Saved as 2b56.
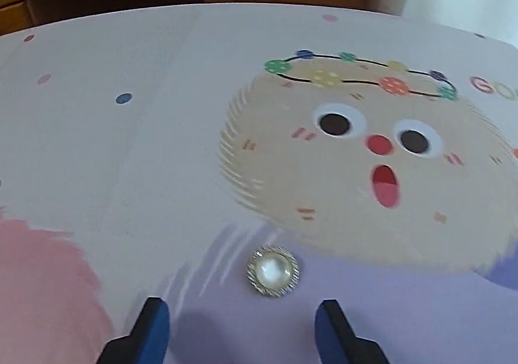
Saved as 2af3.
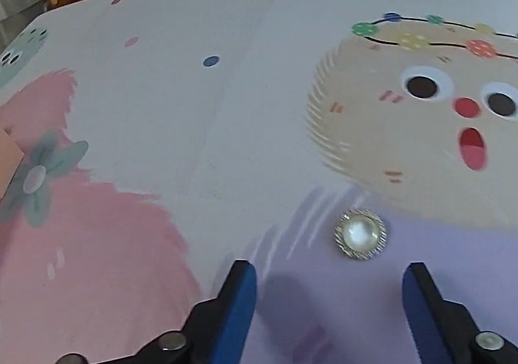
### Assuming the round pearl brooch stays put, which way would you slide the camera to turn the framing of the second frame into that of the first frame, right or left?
right

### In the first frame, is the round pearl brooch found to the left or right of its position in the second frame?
left

